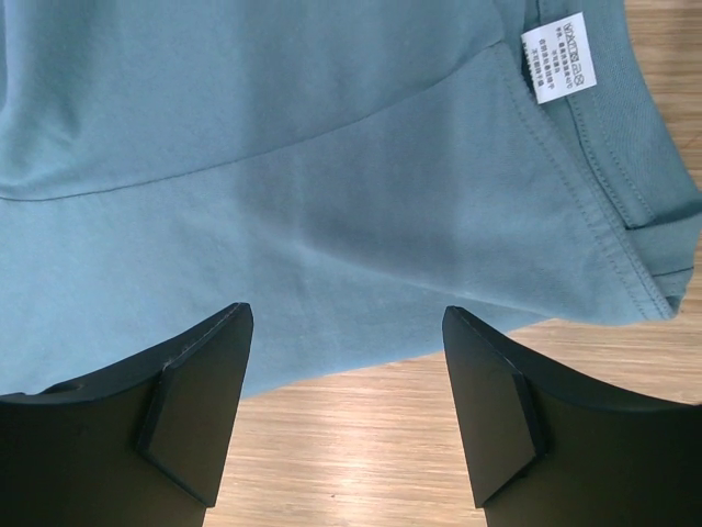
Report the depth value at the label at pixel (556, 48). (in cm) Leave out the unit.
15.8

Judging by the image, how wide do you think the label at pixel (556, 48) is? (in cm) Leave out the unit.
2.2

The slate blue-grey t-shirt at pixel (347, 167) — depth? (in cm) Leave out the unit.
18.1

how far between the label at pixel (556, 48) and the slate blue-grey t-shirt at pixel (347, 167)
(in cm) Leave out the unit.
9.0

